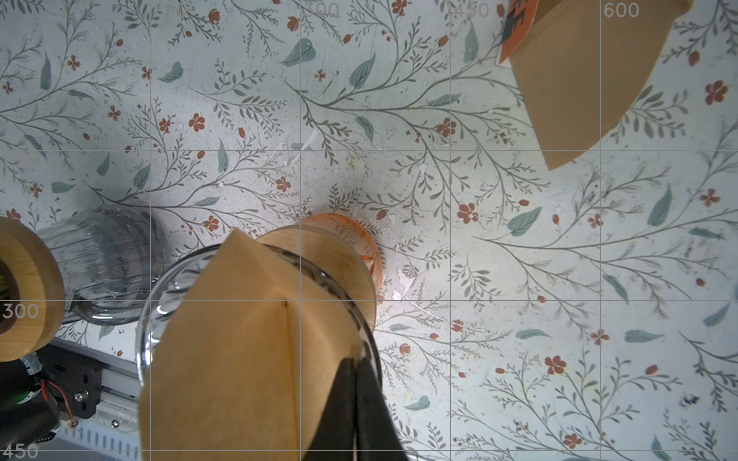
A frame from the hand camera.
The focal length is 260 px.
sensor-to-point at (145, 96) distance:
0.264m.
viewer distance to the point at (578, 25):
0.173m.
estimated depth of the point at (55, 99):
0.276m.
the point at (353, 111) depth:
0.242m.
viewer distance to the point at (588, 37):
0.171m.
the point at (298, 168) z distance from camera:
0.256m.
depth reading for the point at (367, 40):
0.233m.
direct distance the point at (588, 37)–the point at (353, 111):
0.173m.
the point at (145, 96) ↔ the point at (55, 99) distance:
0.107m.
